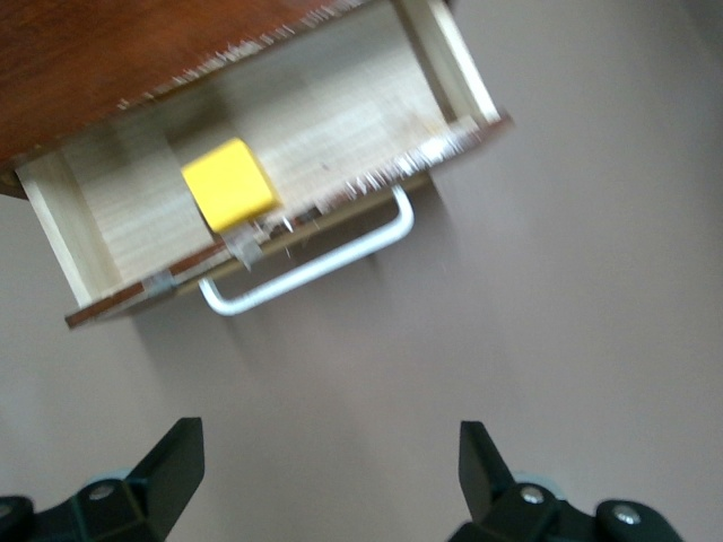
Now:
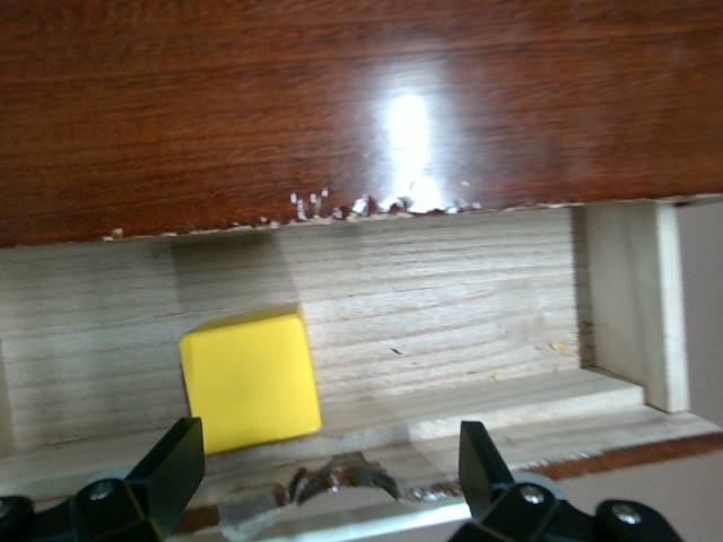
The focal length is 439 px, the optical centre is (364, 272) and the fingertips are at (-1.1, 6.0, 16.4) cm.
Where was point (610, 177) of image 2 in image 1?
out of view
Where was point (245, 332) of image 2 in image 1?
[214, 157]
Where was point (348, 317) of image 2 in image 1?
[289, 157]
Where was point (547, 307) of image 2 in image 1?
[415, 106]
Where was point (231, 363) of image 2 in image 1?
[212, 176]
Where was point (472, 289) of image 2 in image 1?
[361, 112]
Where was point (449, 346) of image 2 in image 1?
[359, 155]
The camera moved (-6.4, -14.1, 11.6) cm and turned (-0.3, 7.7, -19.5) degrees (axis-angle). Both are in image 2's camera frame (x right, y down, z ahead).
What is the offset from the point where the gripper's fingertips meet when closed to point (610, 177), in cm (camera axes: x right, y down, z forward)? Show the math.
Same point in image 1: out of view, so can't triangulate
Depth by eye ~ 14.9 cm
Right of the camera ~ 8.5 cm
Down from the camera ~ -3.3 cm
From the fingertips = (right, down, depth) - fingertips = (8.5, -3.3, 14.9) - (-1.1, 6.0, 16.4) = (9.6, -9.3, -1.5) cm
Would closing now pinch that exact spot? no
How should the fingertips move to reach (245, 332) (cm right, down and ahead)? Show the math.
Same point in image 1: (214, 157)
Lens distortion: small
With the camera's turn undone = (214, 157) rotated by (0.3, -7.7, 19.5) degrees = (197, 93)
Parallax in y = 93 - 332 = -239 px
Pixels from centre = 93 - 272 = -179 px
Depth = (focal length * move down - pixels from centre * move ahead) / parallax = (439 * (-14.1) - (-179) * 11.6) / (-239) = (-6189.9 - (-2076.4)) / (-239) = -4113.5 / (-239) = 17.2 cm
Right of the camera = (x - centre x) * depth / focal length = (245 - 364) * 17.2 / 439 = -4.7 cm
Down from the camera = (y - centre y) * depth / focal length = (332 - 272) * 17.2 / 439 = 2.4 cm
From the fingertips = (right, down, depth) - fingertips = (-4.7, 2.4, 17.2) - (-1.1, 6.0, 16.4) = (-3.6, -3.6, 0.8) cm
Would closing now pinch that exact spot? no
